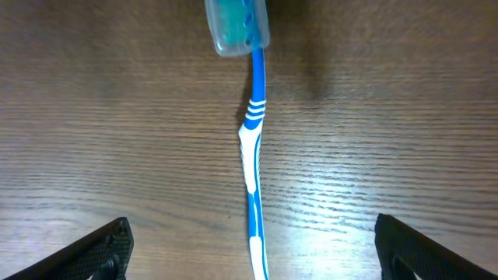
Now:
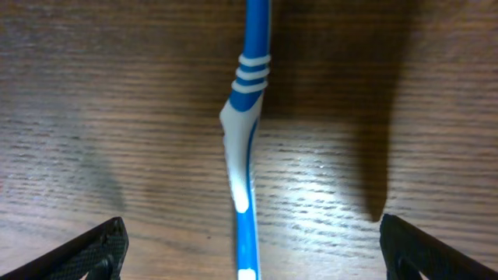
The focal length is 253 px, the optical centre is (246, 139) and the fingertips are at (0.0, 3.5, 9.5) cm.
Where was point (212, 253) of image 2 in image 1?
[231, 229]
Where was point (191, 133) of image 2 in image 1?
[219, 144]
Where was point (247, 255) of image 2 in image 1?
[255, 231]
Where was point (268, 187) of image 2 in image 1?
[269, 179]
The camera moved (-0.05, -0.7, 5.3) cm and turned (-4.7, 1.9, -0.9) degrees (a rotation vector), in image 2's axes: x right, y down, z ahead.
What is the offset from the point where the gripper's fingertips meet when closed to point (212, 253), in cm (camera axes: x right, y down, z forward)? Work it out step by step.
Same point in image 1: (231, 229)
Lens distortion: small
With the camera's turn undone = (231, 229) rotated by (4.7, -1.9, 0.9) degrees = (222, 206)
Parallax in y = 206 - 253 = -47 px
Pixels from centre = 206 - 139 = 67 px
Depth = (focal length * move down - pixels from centre * move ahead) / parallax = (253 * (-0.7) - 67 * 5.3) / (-47) = (-177.1 - 355.1) / (-47) = -532.2 / (-47) = 11.3 cm
Right of the camera = (x - centre x) * depth / focal length = (212 - 246) * 11.3 / 253 = -1.5 cm
Down from the camera = (y - centre y) * depth / focal length = (253 - 139) * 11.3 / 253 = 5.1 cm
Offset = (right, down, depth) - fingertips = (-1.5, 5.1, 11.3) - (0.0, 3.5, 9.5) = (-1.5, 1.6, 1.8) cm
Would the fingertips close on that exact spot? no
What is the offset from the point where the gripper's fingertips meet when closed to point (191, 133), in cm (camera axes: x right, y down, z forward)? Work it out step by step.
Same point in image 1: (219, 144)
Lens distortion: small, but there's too little parallax to triangulate reliably
Estimated depth ≈ 8.7 cm
Right of the camera = (x - centre x) * depth / focal length = (191 - 246) * 8.7 / 253 = -1.9 cm
Down from the camera = (y - centre y) * depth / focal length = (133 - 139) * 8.7 / 253 = -0.2 cm
Offset = (right, down, depth) - fingertips = (-1.9, -0.2, 8.7) - (0.0, 3.5, 9.5) = (-1.9, -3.7, -0.8) cm
Would the fingertips close on that exact spot? no
